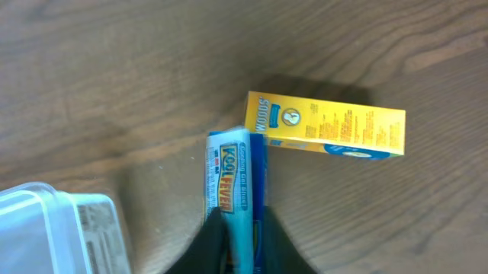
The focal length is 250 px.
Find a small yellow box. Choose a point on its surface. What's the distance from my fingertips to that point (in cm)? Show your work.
Where the fingertips would meet: pixel (241, 226), depth ≈ 9.5 cm
Small yellow box: pixel (332, 128), depth ≈ 21.7 cm
Ahead = object depth − fingertip depth = 21.7 − 9.5 = 12.2 cm
Right of the fingertips ≈ 8.0 cm
Down from the fingertips ≈ -4.2 cm
Total distance = √(ahead² + right² + down²) = √(12.2² + 8.0² + (-4.2)²) = 15.2 cm
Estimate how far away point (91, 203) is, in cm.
23.1
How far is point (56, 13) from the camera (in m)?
0.329
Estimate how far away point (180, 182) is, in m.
0.275
